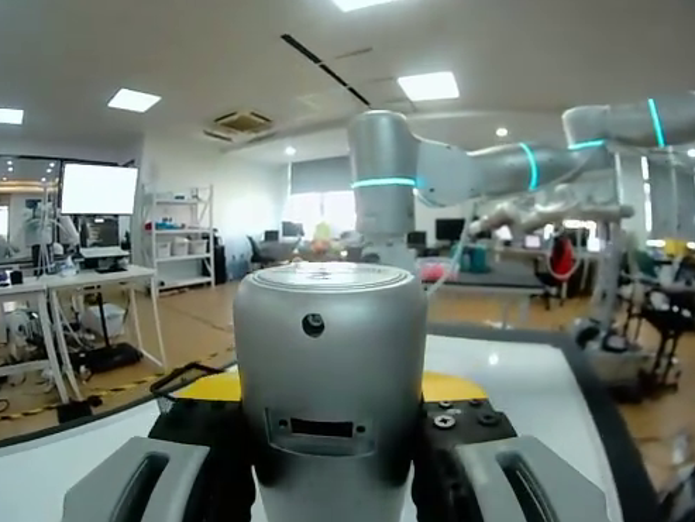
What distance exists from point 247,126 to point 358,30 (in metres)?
2.752

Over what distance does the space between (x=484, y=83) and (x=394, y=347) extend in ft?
11.639

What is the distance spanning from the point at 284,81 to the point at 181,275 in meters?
3.484

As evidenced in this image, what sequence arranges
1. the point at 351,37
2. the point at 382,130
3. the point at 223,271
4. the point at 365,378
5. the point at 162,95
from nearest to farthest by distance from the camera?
the point at 365,378, the point at 382,130, the point at 351,37, the point at 162,95, the point at 223,271

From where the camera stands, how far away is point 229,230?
529.4 cm

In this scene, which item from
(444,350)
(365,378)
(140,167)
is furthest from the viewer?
(140,167)

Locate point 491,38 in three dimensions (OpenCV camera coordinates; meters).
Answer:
(1.243, -1.846, 1.784)

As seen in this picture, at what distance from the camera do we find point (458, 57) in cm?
218.1

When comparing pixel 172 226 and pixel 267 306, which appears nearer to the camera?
pixel 267 306

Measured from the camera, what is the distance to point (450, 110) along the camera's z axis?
344.4 centimetres

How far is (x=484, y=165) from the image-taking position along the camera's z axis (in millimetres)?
496

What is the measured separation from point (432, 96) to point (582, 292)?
3.723m

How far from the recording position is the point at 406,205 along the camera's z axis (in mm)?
429

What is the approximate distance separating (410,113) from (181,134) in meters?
3.643

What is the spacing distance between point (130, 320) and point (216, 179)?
3.203 metres

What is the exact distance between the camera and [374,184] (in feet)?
1.374

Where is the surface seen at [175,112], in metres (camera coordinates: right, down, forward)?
(-2.313, -1.980, 3.172)

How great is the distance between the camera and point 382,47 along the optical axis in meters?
2.146

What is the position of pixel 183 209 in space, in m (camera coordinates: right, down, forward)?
(-2.810, -0.859, 4.543)

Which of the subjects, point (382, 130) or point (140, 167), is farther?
point (140, 167)

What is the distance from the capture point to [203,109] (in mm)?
3245

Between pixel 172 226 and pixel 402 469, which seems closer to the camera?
pixel 402 469

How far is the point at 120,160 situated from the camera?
4010 mm
